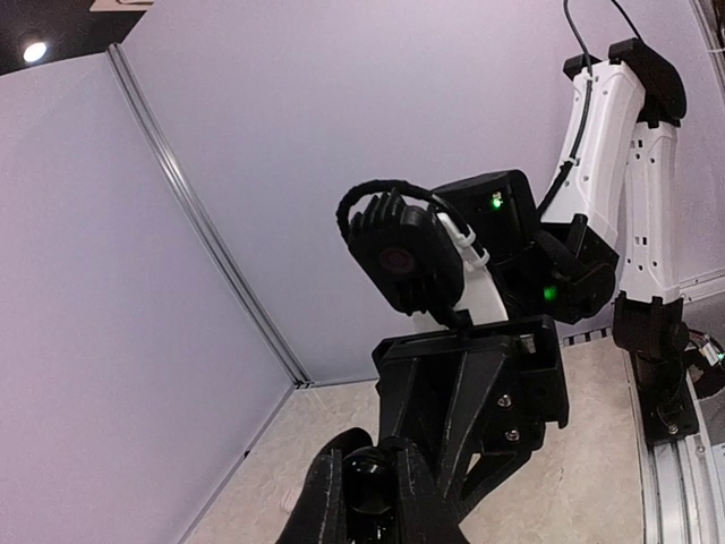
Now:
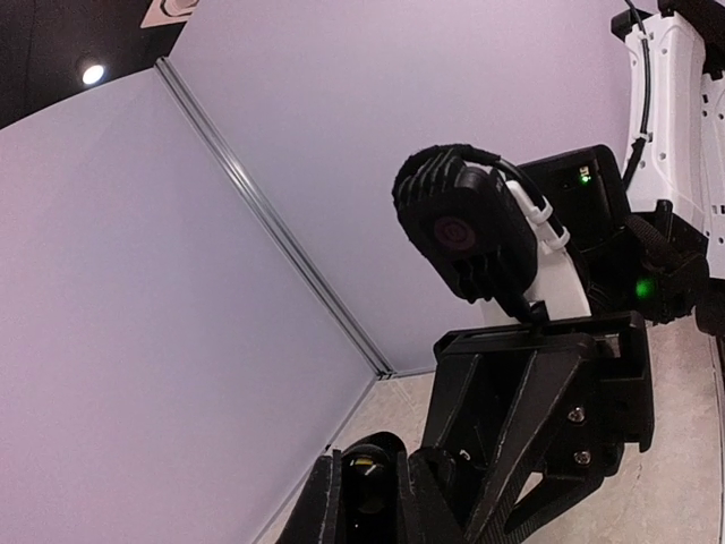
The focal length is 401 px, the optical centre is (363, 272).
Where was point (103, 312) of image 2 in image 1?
[28, 298]
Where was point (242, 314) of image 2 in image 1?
[166, 313]
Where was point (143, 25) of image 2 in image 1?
[92, 8]
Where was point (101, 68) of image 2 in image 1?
[44, 46]
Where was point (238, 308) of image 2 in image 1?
[162, 307]
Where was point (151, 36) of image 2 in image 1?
[98, 20]
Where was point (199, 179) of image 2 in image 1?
[135, 171]
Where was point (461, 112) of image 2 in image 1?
[404, 131]
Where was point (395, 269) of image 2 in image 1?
[322, 278]
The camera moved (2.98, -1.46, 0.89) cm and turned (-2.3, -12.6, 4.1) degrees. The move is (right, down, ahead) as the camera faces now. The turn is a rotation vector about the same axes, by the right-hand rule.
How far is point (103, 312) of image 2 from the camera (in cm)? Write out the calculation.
Same point in image 1: (28, 298)
Lens distortion: too large to triangulate
Depth ≈ 60.6 cm
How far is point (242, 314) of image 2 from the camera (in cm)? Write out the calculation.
Same point in image 1: (166, 313)
Lens distortion: too large to triangulate
Depth ≈ 79.7 cm
